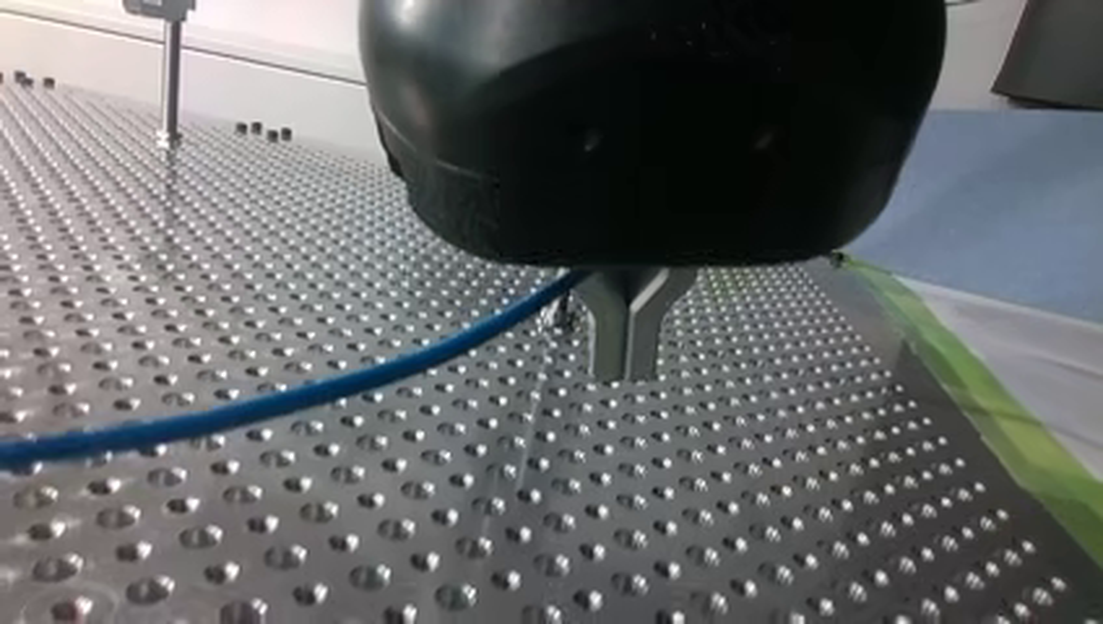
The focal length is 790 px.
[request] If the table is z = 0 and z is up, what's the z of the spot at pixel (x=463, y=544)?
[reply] Relative to the table, the height of the spot at pixel (x=463, y=544) is 0.0 inches.
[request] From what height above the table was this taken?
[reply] The camera is 4.6 inches above the table.
